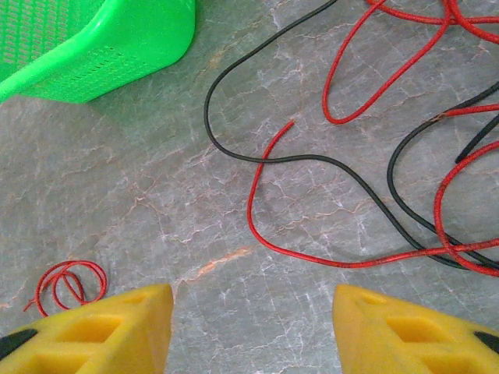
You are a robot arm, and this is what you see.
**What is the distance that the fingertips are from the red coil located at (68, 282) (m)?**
0.313 m

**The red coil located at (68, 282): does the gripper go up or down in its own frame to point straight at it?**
Down

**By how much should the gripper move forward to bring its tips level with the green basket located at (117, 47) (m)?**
0.181 m

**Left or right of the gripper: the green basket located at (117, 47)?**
Left

